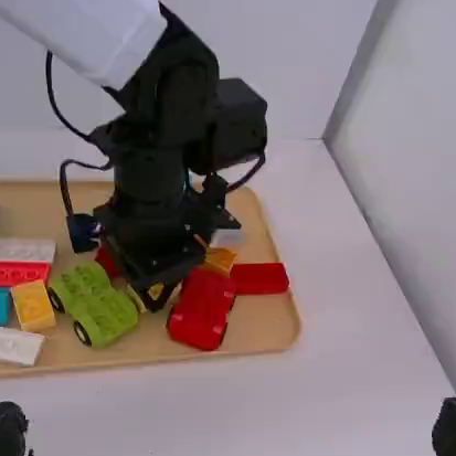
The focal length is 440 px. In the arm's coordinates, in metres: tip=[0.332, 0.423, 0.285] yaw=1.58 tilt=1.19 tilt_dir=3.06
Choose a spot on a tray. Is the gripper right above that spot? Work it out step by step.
Tray: at (264, 321)
Going straight down, the gripper lands: below the image
Offset right in the image ≈ 0.103 m
Offset up in the image ≈ 0.247 m
Image right, in the arm's axes = (cos(yaw), sin(yaw)) = (cos(1.58), sin(1.58)) = (-0.009, 1.000)
Image up, in the arm's axes = (-sin(yaw), cos(yaw)) = (-1.000, -0.009)
Move = offset right · image right + offset up · image up = 0.103 · (-0.009, 1.000) + 0.247 · (-1.000, -0.009) = (-0.248, 0.101) m
Target = tip + move = (0.332, 0.423) + (-0.248, 0.101) = (0.084, 0.524) m
Length of the move = √((-0.248)² + 0.101²) = 0.268 m
Lined up (within 0.02 m)? 0.268 ≥ 0.02, so no
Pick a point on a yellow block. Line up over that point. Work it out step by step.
Yellow block: at (33, 307)
Going straight down, the gripper lands: below the image
Offset right in the image ≈ -0.142 m
Offset up in the image ≈ 0.219 m
Image right, in the arm's axes = (cos(yaw), sin(yaw)) = (cos(1.58), sin(1.58)) = (-0.009, 1.000)
Image up, in the arm's axes = (-sin(yaw), cos(yaw)) = (-1.000, -0.009)
Move = offset right · image right + offset up · image up = -0.142 · (-0.009, 1.000) + 0.219 · (-1.000, -0.009) = (-0.218, -0.144) m
Target = tip + move = (0.332, 0.423) + (-0.218, -0.144) = (0.114, 0.279) m
Length of the move = √((-0.218)² + (-0.144)²) = 0.261 m
Lined up already (within 0.02 m)? 0.261 ≥ 0.02, so no
